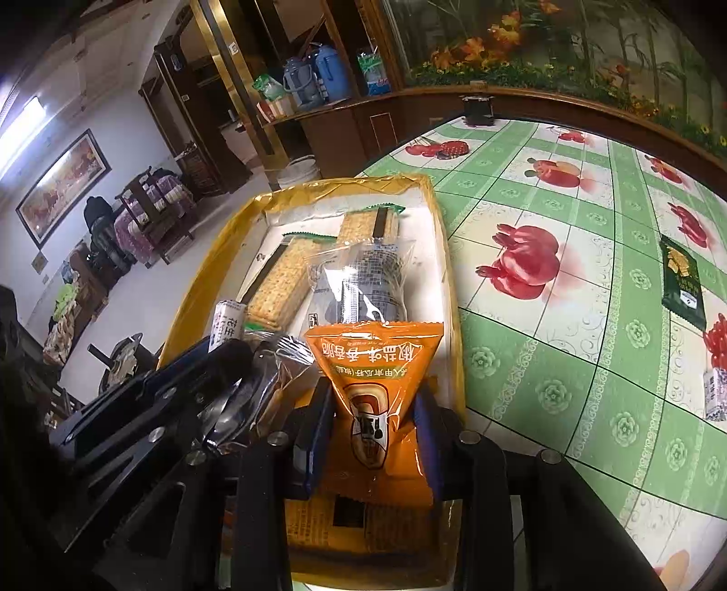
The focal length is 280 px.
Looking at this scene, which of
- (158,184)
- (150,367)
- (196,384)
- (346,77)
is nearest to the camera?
(196,384)

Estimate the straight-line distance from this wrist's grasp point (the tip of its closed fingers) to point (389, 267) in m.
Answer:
0.07

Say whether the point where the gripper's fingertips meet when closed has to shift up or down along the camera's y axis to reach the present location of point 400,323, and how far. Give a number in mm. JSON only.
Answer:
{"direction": "up", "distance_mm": 32}

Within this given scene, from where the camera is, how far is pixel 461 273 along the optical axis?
19.8 centimetres

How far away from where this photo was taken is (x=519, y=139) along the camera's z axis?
1.114 feet

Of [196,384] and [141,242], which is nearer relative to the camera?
[196,384]

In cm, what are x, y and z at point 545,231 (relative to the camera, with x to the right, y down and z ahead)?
(15.3, -7.2, 20.2)

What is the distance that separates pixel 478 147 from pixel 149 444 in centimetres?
46.5

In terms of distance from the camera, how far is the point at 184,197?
7.746ft

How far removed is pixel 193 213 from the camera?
2.72 metres

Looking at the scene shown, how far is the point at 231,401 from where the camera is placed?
0.12 m

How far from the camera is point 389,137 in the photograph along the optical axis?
1227mm

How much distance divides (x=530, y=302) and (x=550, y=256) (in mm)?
53

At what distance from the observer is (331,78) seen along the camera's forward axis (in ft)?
3.62

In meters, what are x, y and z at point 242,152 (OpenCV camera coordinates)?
(-1.742, -2.182, 3.053)

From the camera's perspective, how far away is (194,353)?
121 mm

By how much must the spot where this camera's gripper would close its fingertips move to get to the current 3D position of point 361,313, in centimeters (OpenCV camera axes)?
(-0.6, -3.6, 1.5)

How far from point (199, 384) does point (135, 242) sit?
3.24 meters

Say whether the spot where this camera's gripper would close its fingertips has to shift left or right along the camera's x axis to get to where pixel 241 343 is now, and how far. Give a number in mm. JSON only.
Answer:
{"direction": "left", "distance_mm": 63}

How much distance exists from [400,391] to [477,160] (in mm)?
335

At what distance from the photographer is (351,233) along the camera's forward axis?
224mm

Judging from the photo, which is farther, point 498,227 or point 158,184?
point 158,184

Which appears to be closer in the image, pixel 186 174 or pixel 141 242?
pixel 141 242

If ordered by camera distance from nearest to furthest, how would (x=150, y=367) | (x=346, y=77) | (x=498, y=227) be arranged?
(x=150, y=367), (x=498, y=227), (x=346, y=77)

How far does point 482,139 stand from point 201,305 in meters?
0.45

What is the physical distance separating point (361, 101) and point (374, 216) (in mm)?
1286

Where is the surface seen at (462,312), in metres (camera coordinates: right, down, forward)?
(0.060, 0.000, 0.177)
